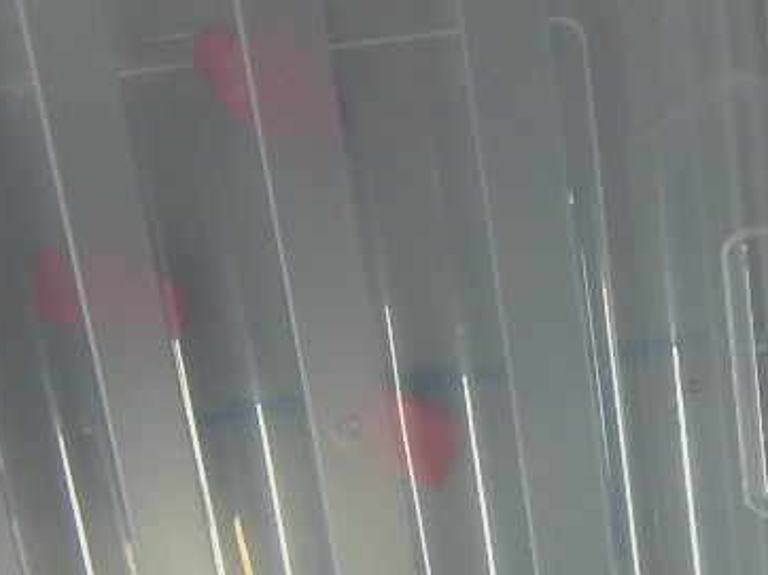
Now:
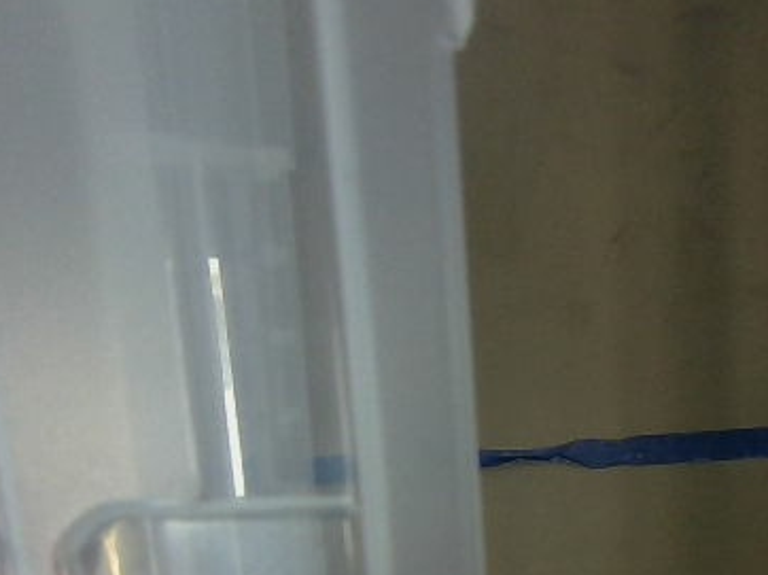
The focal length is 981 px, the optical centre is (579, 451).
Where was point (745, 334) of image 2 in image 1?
out of view
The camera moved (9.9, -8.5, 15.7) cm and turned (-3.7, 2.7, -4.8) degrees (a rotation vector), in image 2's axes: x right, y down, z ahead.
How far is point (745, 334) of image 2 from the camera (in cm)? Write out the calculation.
Match in image 1: out of view, so can't triangulate
Depth by eye ~ 30.6 cm
